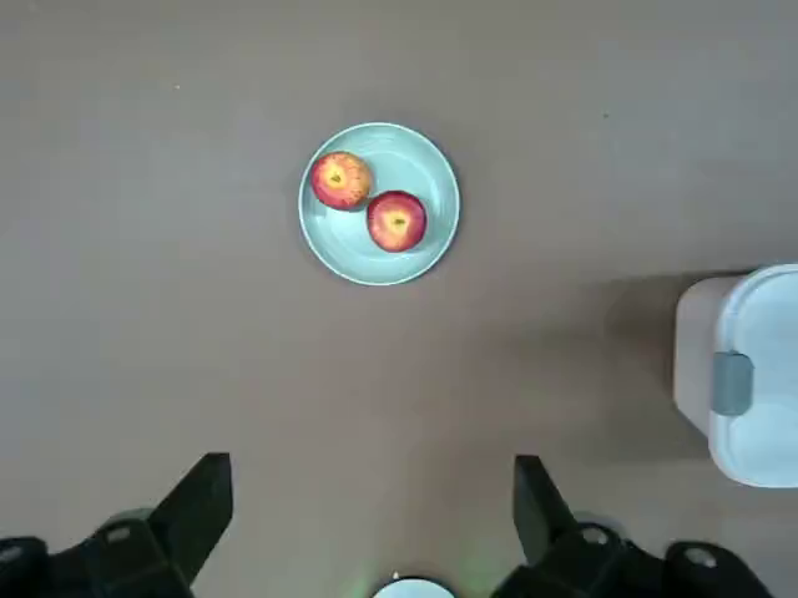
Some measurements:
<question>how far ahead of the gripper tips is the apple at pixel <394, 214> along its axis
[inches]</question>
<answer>16.6</answer>
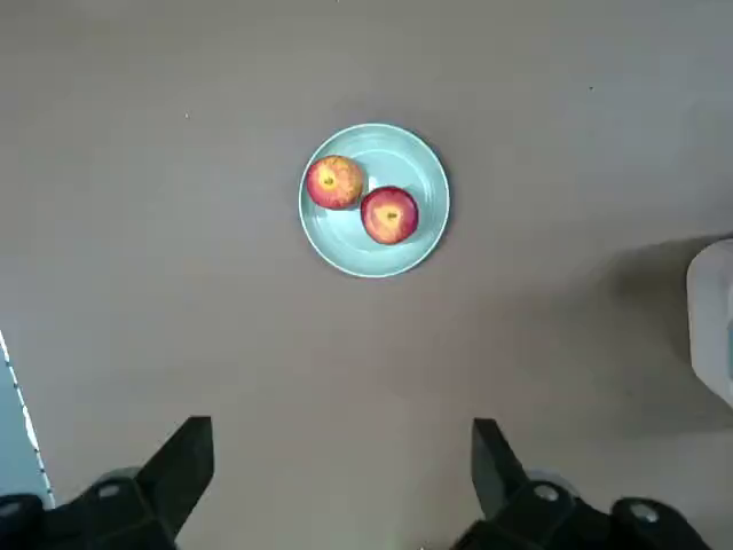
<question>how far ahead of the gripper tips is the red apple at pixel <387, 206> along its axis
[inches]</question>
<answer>15.8</answer>
